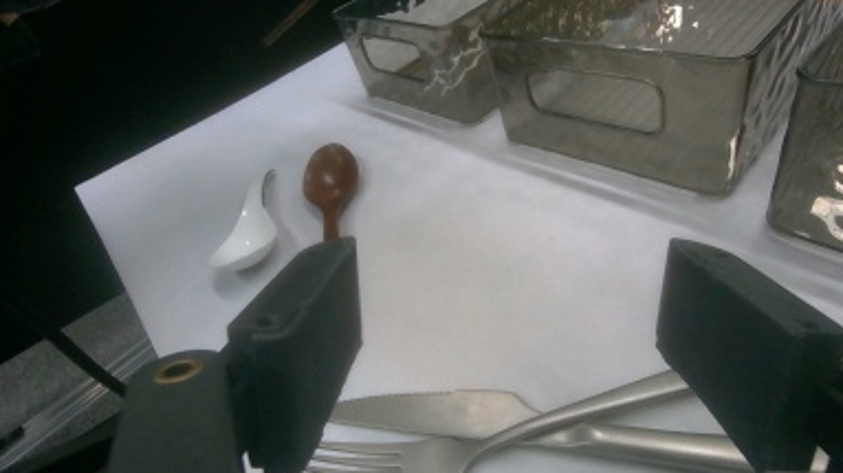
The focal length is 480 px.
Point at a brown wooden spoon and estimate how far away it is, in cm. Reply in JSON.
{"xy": [331, 172], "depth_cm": 32.7}
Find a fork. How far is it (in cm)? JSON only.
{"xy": [386, 471], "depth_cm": 18.0}
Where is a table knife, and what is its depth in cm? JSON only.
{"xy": [467, 414], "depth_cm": 19.0}
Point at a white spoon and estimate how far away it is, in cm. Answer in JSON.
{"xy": [247, 245], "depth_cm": 31.1}
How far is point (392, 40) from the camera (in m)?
0.358
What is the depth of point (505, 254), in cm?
25.5
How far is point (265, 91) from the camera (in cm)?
52.5
